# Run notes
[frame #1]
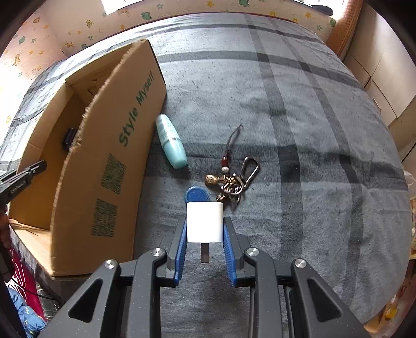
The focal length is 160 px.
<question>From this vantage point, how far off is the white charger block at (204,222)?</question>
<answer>105 mm</answer>
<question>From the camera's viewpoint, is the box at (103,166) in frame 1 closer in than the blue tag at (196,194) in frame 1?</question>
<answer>yes</answer>
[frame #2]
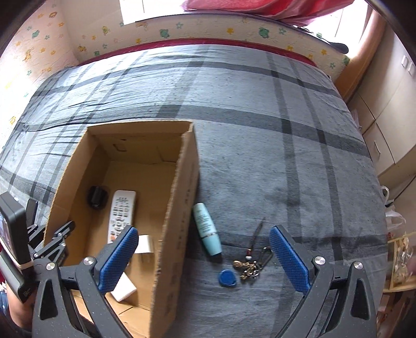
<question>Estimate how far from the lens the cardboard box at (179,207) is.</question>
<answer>187 mm</answer>
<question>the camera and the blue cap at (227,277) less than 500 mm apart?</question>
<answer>yes</answer>
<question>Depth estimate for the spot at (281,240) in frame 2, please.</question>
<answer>90 mm</answer>
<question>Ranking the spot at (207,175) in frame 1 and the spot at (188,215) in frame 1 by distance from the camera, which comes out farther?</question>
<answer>the spot at (207,175) in frame 1</answer>
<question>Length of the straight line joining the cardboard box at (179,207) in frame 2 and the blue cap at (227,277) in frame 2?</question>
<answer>143 mm</answer>
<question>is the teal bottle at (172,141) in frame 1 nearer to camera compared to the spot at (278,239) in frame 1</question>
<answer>no</answer>
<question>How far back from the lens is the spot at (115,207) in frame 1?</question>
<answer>139 mm</answer>
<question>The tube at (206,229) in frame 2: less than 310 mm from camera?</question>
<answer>yes</answer>
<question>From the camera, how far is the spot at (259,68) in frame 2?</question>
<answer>488 mm</answer>
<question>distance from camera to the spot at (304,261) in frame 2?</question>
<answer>64 mm</answer>
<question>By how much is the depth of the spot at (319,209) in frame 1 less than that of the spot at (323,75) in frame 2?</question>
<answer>338 mm</answer>
